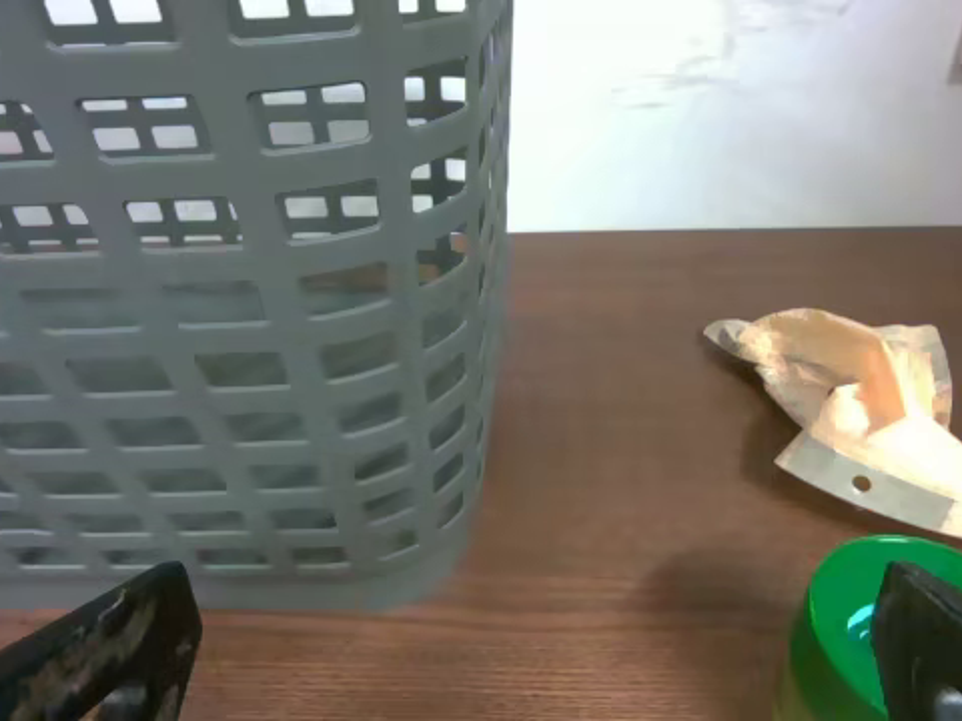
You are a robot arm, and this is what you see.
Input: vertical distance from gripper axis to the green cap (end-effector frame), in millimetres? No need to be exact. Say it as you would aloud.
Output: down sixty-nine millimetres
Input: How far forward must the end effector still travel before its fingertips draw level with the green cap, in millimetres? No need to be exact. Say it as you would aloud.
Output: fifty-one millimetres
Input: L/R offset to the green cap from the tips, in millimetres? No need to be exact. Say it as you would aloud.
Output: right seventy-six millimetres
